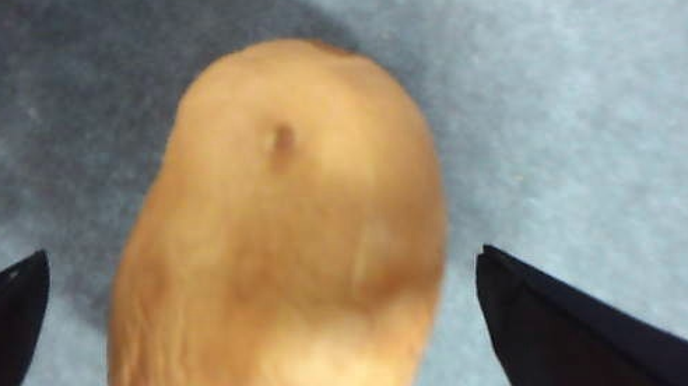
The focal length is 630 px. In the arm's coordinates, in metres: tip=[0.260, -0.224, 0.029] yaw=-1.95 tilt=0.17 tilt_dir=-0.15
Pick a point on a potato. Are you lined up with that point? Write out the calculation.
Potato: pixel (283, 253)
Where the gripper would land: (264, 270)
Offset right in the picture: about 0.004 m
Offset up in the picture: about 0.017 m
Picture right, in the arm's axes = (cos(yaw), sin(yaw)) = (cos(-1.95), sin(-1.95)) = (-0.370, -0.929)
Picture up, in the arm's axes = (-sin(yaw), cos(yaw)) = (0.929, -0.370)
Move = offset right * picture right + offset up * picture up = 0.004 * (-0.370, -0.929) + 0.017 * (0.929, -0.370) = (0.014, -0.010) m
Target = tip + move = (0.260, -0.224) + (0.014, -0.010) = (0.274, -0.234) m
Length of the move = sqrt(0.014^2 + (-0.010)^2) = 0.017 m
Lined up (within 0.02 m)? 0.017 < 0.02, so yes
